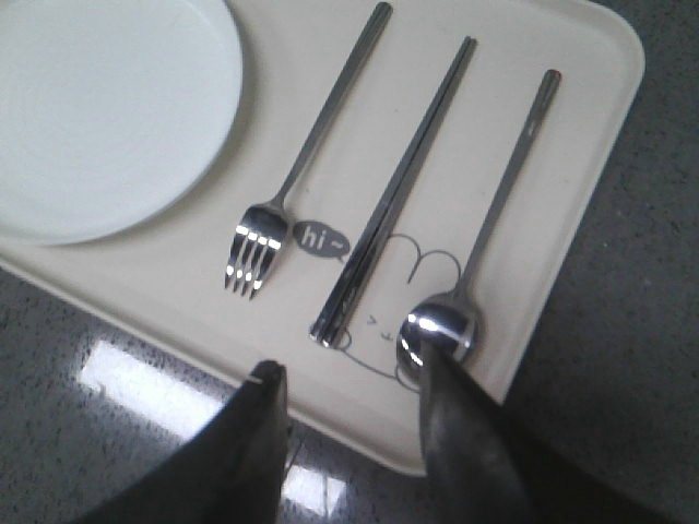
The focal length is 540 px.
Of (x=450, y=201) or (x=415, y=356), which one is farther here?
(x=450, y=201)

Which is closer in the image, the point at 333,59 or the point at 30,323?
the point at 30,323

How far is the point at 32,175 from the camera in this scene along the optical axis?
292 millimetres

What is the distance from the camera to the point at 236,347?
0.268 m

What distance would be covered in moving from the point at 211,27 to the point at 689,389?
1.013ft

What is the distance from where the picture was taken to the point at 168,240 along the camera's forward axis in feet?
0.930

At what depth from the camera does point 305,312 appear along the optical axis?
10.73 inches

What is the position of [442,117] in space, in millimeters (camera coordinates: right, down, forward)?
(53, -72, 295)

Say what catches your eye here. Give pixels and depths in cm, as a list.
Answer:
- round white plate (99,109): 30.1 cm
- cream tray (568,229): 26.7 cm

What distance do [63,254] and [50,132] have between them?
0.071 meters

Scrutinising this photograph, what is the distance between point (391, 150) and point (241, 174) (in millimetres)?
82

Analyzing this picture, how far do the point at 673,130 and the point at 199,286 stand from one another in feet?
0.868

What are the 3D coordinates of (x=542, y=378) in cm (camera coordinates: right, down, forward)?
(9.5, 6.2, 26.1)

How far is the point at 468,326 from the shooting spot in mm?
255

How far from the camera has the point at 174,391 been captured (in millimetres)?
266

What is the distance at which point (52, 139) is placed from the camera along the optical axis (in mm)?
297

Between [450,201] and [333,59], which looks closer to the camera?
[450,201]

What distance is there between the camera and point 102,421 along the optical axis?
264 millimetres
